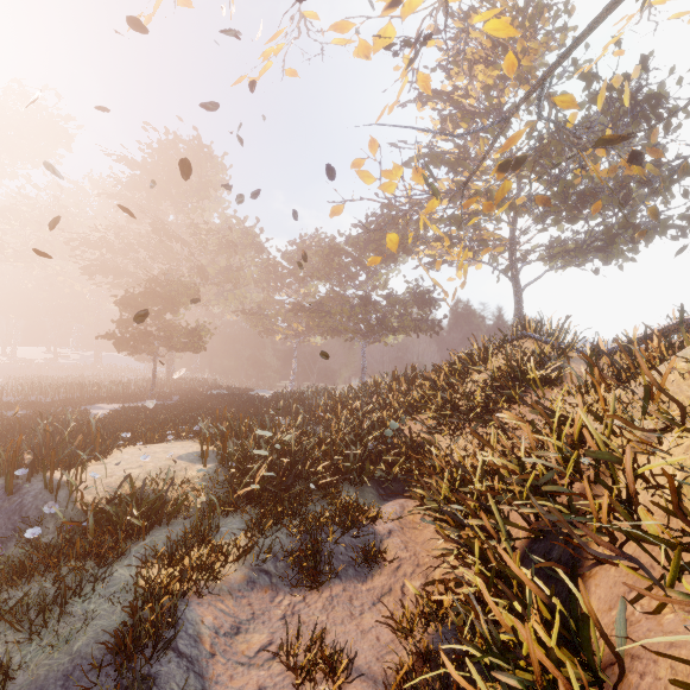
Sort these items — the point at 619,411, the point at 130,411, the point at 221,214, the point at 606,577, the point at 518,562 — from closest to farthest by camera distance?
the point at 606,577 → the point at 518,562 → the point at 619,411 → the point at 130,411 → the point at 221,214

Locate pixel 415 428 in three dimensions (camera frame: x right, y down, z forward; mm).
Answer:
(2440, 2890, 13265)

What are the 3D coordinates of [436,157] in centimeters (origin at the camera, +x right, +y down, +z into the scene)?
(635, -1303, 2620)

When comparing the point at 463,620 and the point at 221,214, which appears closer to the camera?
the point at 463,620

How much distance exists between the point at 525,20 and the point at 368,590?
130ft

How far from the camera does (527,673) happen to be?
350 cm

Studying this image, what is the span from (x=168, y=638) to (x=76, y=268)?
62408mm

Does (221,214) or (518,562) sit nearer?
(518,562)

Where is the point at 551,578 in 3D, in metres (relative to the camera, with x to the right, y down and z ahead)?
(2.70, 3.06, 5.00)

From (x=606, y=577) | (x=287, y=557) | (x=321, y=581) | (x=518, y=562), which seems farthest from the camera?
(x=287, y=557)

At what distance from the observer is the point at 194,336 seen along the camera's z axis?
2722 cm

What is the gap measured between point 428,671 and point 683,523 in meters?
3.35

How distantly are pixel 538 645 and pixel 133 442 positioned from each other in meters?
12.8

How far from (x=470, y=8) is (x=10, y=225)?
166 ft

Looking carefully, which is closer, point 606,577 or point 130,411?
point 606,577

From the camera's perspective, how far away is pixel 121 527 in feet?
25.2

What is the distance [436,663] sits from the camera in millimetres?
4481

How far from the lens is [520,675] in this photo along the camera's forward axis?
3.52 metres

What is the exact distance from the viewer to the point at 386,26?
12118 mm

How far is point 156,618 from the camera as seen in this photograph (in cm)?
501

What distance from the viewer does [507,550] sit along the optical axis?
5.61 metres

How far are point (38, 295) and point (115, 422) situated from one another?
2827 inches

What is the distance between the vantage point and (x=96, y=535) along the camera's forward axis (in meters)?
7.18
